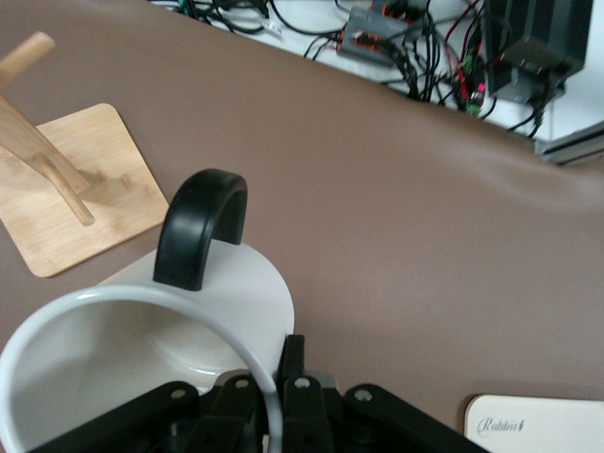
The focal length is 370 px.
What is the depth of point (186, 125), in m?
0.479
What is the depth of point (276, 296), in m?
0.154
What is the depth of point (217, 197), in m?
0.116
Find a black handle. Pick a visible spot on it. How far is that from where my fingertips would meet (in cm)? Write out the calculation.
Where the fingertips would meet: at (282, 368), depth ≈ 16.4 cm
Black handle: at (206, 209), depth ≈ 11.2 cm
Ahead = object depth − fingertip depth = 11.2 − 16.4 = -5.2 cm
Right of the fingertips ≈ -2.0 cm
Down from the fingertips ≈ -6.8 cm
Total distance = √(ahead² + right² + down²) = √((-5.2)² + (-2.0)² + (-6.8)²) = 8.8 cm
